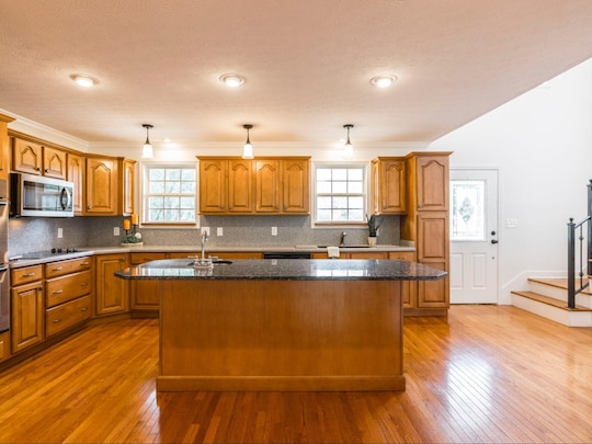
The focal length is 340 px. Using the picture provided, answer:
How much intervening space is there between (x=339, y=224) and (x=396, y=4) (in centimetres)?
361

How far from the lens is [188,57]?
2.42 m

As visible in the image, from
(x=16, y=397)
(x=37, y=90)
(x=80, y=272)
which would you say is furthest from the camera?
(x=80, y=272)

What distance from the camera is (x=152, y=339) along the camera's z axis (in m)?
3.72

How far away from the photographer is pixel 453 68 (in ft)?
8.81

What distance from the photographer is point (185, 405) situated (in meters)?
2.36

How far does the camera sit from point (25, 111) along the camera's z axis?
3537 millimetres

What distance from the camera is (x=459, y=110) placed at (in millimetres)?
3703

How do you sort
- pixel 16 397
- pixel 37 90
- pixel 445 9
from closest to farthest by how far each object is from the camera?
1. pixel 445 9
2. pixel 16 397
3. pixel 37 90

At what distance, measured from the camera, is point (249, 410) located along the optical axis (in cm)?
230

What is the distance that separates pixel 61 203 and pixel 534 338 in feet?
18.4

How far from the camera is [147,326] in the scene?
4.21 m

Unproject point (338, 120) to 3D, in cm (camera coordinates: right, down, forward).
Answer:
(49, -120, 402)

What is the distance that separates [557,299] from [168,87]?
5.62 meters

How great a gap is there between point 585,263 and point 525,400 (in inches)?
164

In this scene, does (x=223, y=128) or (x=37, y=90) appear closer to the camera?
(x=37, y=90)

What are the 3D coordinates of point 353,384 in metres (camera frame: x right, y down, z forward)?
(0.44, 1.24, 2.62)

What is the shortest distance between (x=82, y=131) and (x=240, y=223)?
2.46m

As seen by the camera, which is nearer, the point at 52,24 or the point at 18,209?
the point at 52,24

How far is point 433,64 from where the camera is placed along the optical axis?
8.52ft

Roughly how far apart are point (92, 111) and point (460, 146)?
5142mm

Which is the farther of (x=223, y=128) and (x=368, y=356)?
(x=223, y=128)

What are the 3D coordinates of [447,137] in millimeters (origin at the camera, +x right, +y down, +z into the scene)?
(2382, -1331, 5469)
